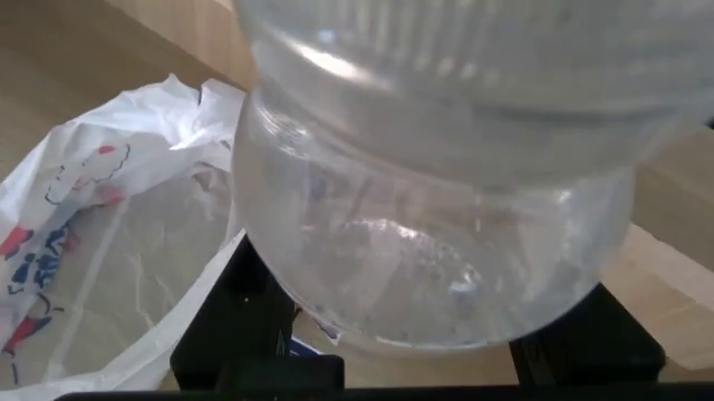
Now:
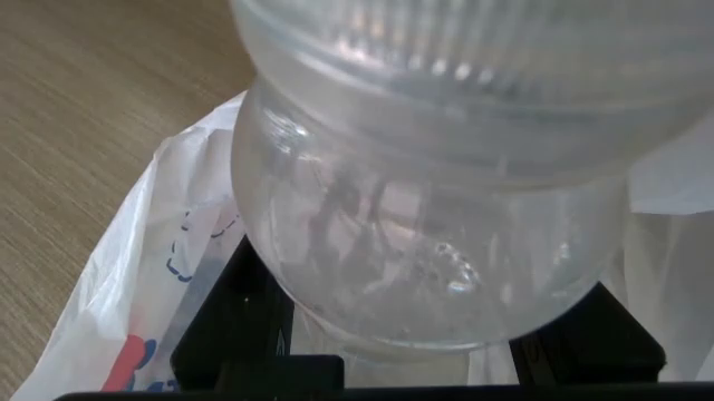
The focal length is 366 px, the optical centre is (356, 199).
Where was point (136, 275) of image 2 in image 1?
[31, 192]
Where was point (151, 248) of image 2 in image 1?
[42, 180]
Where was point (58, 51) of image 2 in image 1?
out of view
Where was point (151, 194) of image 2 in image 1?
[47, 154]
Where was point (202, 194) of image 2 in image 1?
[74, 157]
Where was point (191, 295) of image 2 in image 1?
[58, 213]
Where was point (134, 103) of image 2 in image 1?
[25, 114]
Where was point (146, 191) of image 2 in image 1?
[45, 152]
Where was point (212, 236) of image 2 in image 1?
[75, 183]
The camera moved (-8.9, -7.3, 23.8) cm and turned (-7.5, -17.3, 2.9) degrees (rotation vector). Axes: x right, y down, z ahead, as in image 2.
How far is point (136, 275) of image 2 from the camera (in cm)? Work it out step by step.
In image 1: (31, 192)
Lens distortion: small
With the camera's turn undone = (31, 192) rotated by (7.5, 17.3, -2.9) degrees = (188, 160)
Parallax in y = 160 - 275 = -115 px
Pixels from centre = 160 - 199 = -39 px
Depth = (focal length · move down - pixels from centre · move ahead) / parallax = (366 · (-7.3) - (-39) · 23.8) / (-115) = (-2671.8 - (-928.2)) / (-115) = -1743.6 / (-115) = 15.2 cm
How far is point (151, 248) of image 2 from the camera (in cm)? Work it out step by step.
In image 1: (42, 180)
Lens distortion: small
With the camera's turn undone = (42, 180) rotated by (7.5, 17.3, -2.9) degrees = (194, 150)
Parallax in y = 150 - 248 = -98 px
Pixels from centre = 150 - 199 = -49 px
Depth = (focal length · move down - pixels from centre · move ahead) / parallax = (366 · (-7.3) - (-49) · 23.8) / (-98) = (-2671.8 - (-1166.2)) / (-98) = -1505.6 / (-98) = 15.4 cm
